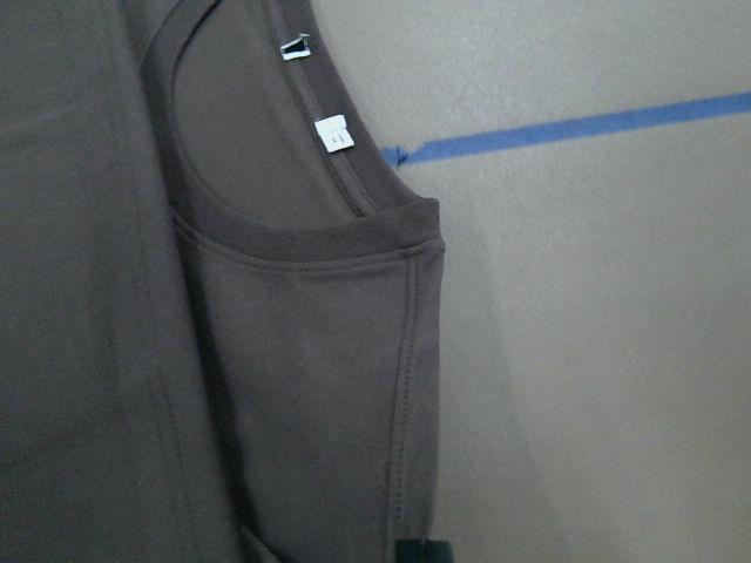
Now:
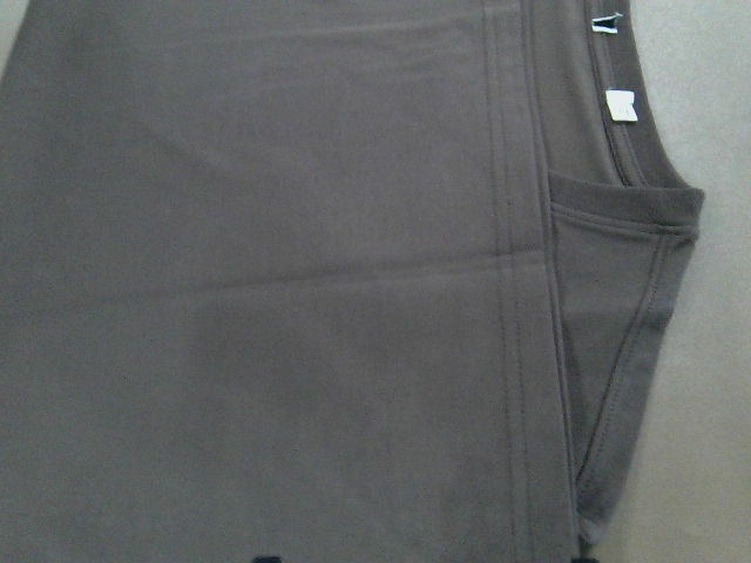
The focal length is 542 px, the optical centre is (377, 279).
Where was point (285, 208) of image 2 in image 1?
out of view
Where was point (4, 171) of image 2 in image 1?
out of view
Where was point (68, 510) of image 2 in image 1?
out of view
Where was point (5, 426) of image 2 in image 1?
out of view
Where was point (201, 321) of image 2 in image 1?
out of view
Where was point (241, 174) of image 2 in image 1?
out of view
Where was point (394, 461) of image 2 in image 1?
out of view
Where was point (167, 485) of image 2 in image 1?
out of view
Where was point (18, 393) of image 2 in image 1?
out of view
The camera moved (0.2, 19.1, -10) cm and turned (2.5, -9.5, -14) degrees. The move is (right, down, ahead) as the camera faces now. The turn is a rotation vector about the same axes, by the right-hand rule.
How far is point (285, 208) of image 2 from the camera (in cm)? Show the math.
Match in image 1: out of view, so can't triangulate
Depth by eye ≈ 27.5 cm
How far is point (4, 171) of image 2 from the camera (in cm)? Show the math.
Match in image 1: out of view, so can't triangulate
Depth by eye ≈ 30.6 cm
